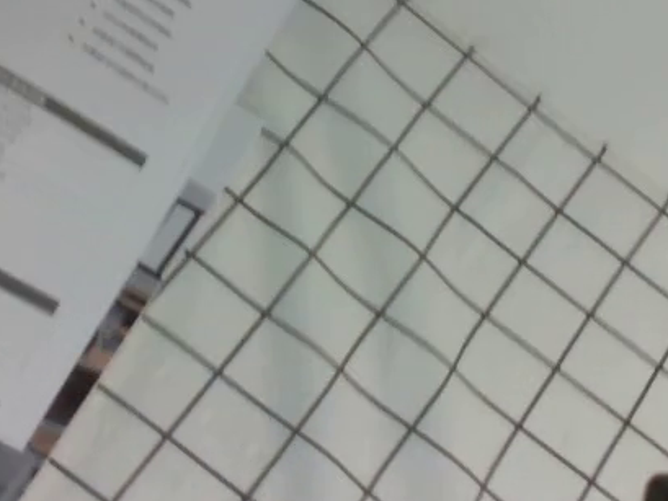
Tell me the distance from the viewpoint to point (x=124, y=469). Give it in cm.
Around 44.0 cm.

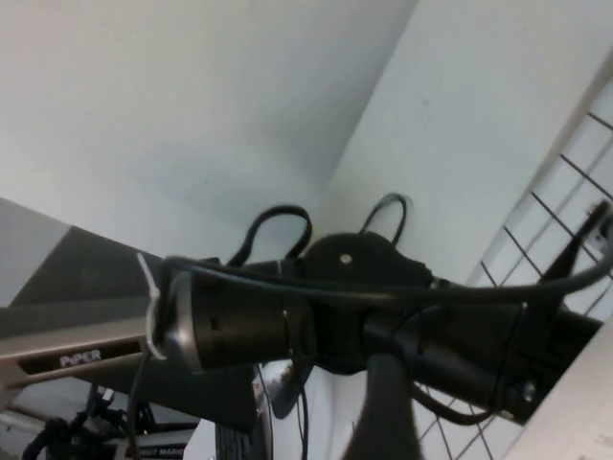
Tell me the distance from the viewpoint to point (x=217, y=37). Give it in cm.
Around 114.5 cm.

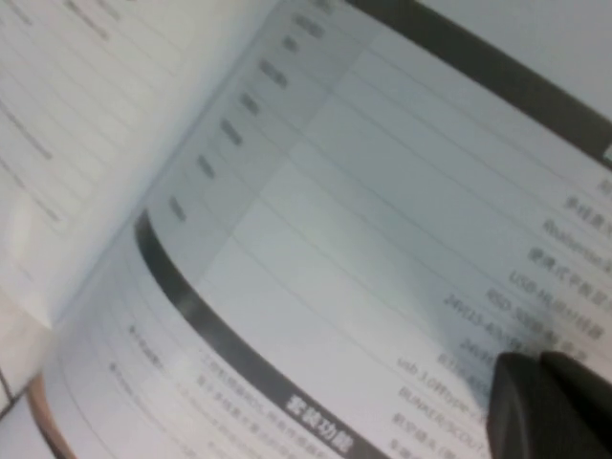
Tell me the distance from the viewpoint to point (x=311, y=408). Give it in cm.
Around 14.6 cm.

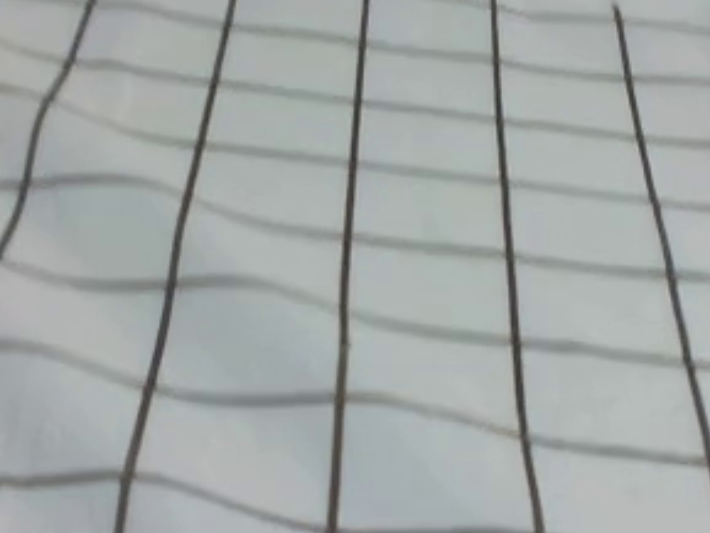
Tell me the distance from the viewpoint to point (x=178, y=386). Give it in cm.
Around 36.5 cm.

